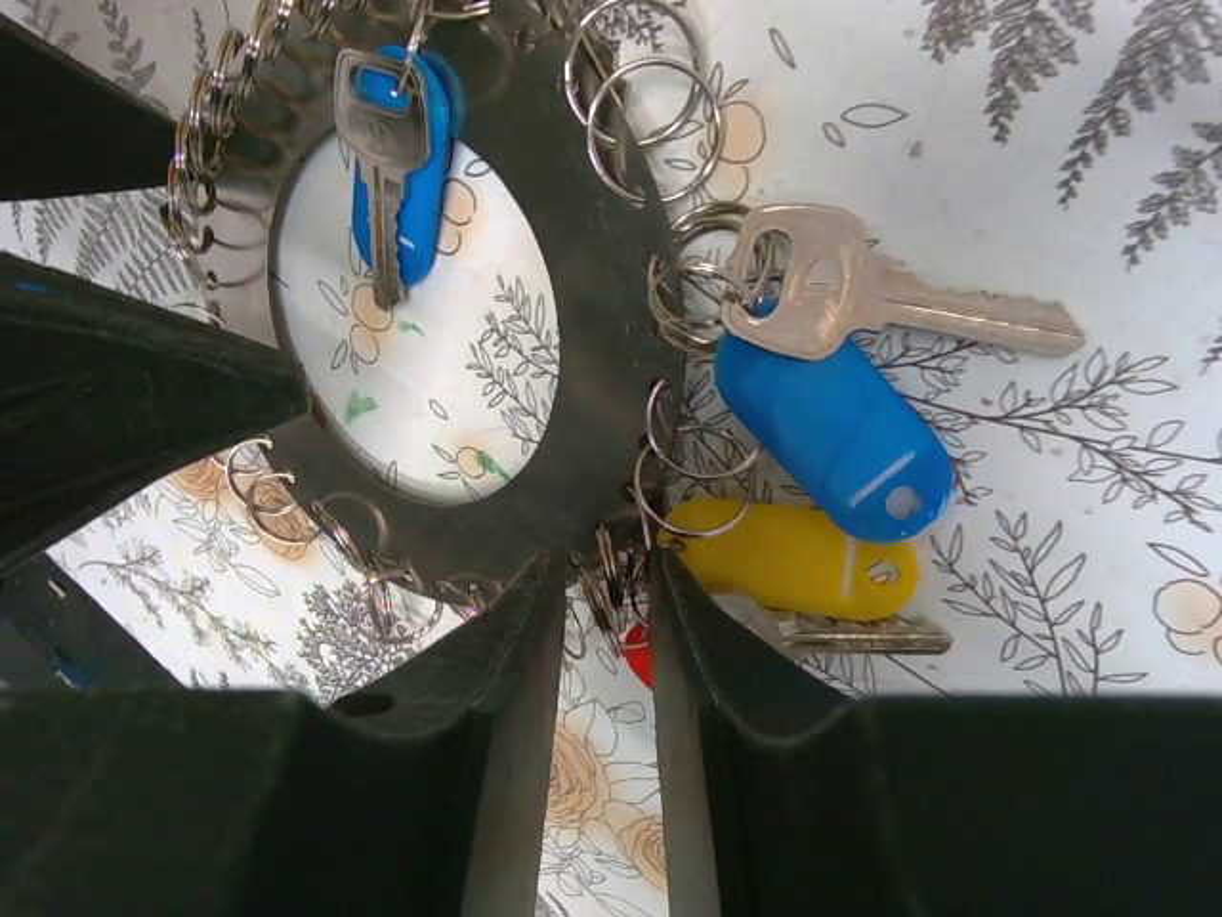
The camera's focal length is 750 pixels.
the blue tag located at (829, 419) → the silver key located at (388, 138) length	10.2 cm
required jaw opening for the blue tag located at (829, 419)	2.2 cm
the blue tag located at (829, 419) long side	3.8 cm
